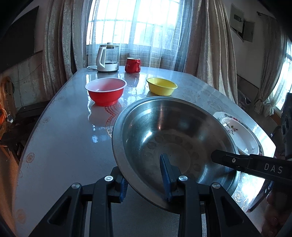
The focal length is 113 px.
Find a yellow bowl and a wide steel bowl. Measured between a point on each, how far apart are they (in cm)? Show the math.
Yellow bowl: pixel (161, 86), depth ≈ 34.8 cm
Wide steel bowl: pixel (164, 131), depth ≈ 18.6 cm
Gap in the image plane ≈ 14.1 cm
Depth gap = 34.8 − 18.6 = 16.2 cm
Straight-line distance = √(gap in the image plane² + depth gap²) = √(14.1² + 16.2²) = 21.5 cm
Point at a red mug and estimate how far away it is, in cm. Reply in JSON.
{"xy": [132, 65], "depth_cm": 53.9}
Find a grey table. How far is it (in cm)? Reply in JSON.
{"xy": [69, 138], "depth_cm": 18.4}
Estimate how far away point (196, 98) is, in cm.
43.2
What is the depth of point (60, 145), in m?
0.167
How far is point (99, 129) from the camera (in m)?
0.217
